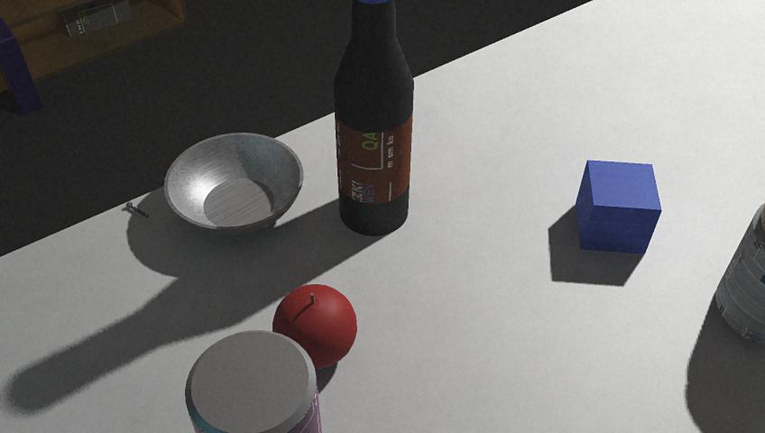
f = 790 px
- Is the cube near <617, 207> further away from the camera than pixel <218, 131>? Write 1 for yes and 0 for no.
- 0
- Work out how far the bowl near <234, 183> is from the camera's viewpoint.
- 27.6 inches.
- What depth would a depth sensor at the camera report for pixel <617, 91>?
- 31.5 inches.
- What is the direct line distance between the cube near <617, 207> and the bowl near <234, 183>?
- 12.9 inches.
